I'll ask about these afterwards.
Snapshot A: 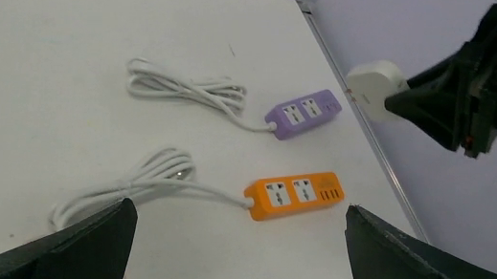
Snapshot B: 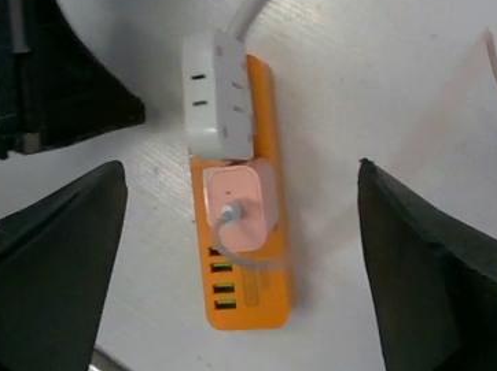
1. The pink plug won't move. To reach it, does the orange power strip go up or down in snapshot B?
up
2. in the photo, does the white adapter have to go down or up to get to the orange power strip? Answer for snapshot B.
down
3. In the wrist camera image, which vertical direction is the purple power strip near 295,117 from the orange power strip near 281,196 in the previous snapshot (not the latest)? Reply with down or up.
up
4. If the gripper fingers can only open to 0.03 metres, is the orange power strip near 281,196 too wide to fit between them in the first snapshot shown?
Yep
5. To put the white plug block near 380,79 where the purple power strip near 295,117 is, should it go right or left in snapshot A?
left
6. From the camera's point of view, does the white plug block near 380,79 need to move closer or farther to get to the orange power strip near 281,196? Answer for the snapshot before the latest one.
farther
